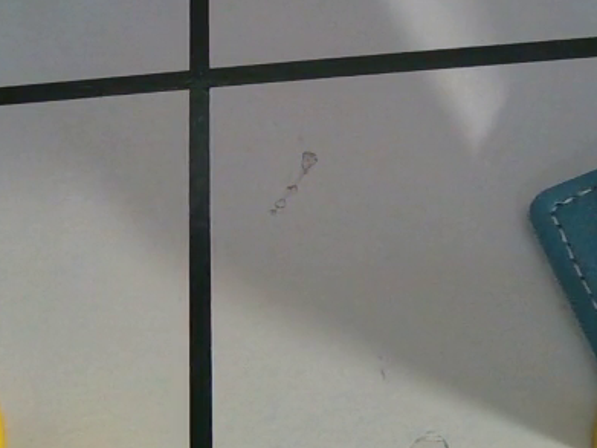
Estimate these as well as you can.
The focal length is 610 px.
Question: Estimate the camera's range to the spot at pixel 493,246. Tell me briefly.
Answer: The spot at pixel 493,246 sits about 10.4 centimetres away.

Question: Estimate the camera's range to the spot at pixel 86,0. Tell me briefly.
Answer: Close to 12.1 centimetres.

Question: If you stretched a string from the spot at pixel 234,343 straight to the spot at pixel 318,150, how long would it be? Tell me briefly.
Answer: About 3.7 centimetres apart.

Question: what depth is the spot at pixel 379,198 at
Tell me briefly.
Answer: It's about 10.7 centimetres away.

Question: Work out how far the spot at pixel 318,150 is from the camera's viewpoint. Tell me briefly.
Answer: It's roughly 11.0 centimetres from the lens.

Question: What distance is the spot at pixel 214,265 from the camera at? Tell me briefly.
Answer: The depth is 10.8 centimetres.

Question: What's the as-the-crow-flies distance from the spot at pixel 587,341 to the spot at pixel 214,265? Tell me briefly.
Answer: Close to 6.4 centimetres.

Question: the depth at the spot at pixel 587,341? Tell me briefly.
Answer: It's 10.0 centimetres away.

